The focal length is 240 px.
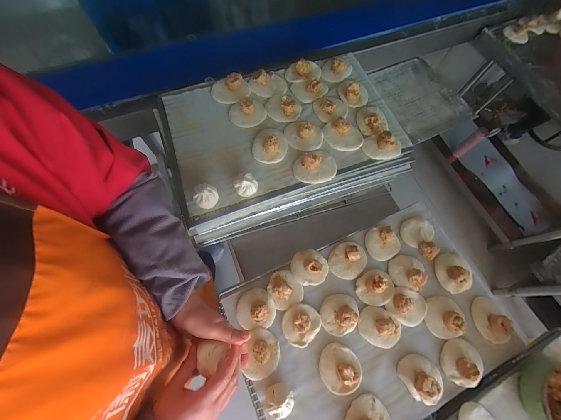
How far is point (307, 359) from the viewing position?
1.693 feet

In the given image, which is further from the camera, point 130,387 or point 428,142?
point 428,142

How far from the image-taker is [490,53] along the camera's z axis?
3.354ft

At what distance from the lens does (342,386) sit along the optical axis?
0.483m

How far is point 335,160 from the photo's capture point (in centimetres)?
59.8

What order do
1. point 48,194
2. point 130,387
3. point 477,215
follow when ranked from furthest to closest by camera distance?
point 477,215 → point 130,387 → point 48,194

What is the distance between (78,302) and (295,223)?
1.722ft

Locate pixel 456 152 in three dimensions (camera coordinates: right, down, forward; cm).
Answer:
(107.2, -35.2, 143.3)

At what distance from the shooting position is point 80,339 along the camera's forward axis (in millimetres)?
201

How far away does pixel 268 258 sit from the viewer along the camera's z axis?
67.3cm

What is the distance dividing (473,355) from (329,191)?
1.583 ft

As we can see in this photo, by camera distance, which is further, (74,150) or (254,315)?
(254,315)

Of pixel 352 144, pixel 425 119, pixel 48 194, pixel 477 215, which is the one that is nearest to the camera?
pixel 48 194

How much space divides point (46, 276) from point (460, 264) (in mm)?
737

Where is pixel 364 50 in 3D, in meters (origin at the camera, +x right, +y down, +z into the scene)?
(0.312, -0.593, 0.877)

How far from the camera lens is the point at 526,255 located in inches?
47.65

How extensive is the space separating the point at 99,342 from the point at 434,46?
138.5cm

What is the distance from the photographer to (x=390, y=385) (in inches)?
19.60

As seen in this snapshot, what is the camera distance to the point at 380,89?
3.325 feet

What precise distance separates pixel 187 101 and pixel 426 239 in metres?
0.751

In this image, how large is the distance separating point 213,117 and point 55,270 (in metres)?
0.559

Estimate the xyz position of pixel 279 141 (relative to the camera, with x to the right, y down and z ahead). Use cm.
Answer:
(-0.2, -17.6, 60.2)
